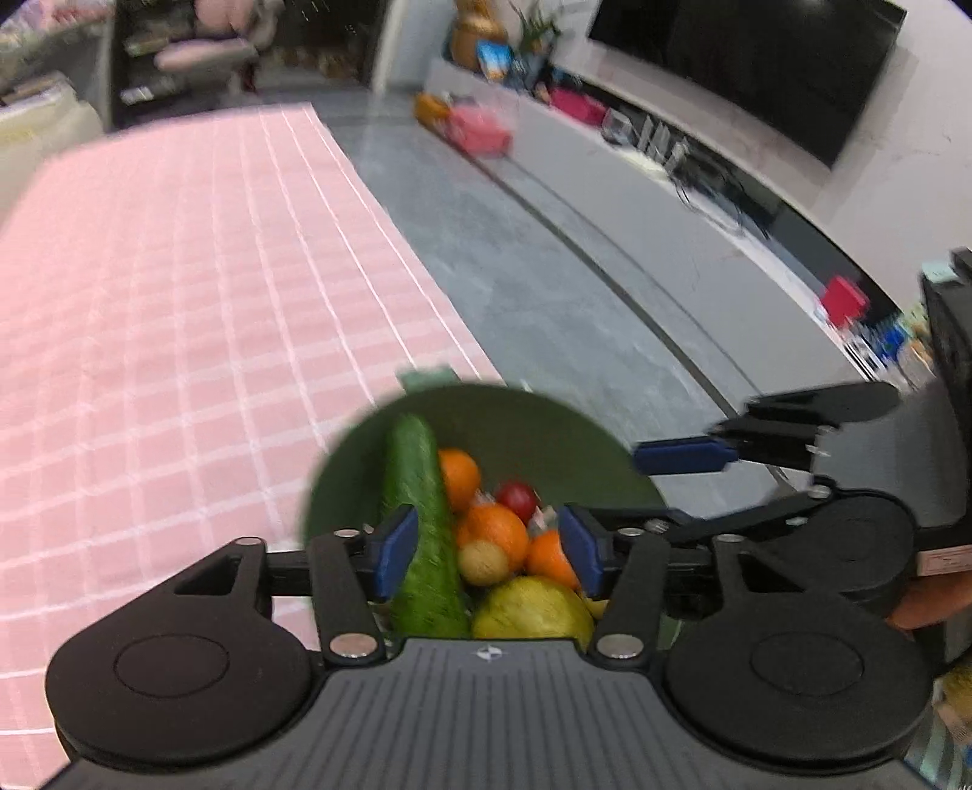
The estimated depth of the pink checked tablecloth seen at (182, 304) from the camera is 0.339m.
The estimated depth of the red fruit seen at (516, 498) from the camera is 0.285m.
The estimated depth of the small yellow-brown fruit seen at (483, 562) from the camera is 0.221m.
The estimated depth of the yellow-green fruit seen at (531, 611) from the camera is 0.205m.
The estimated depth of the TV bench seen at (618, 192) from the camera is 1.479m.
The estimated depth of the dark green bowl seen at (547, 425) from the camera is 0.280m.
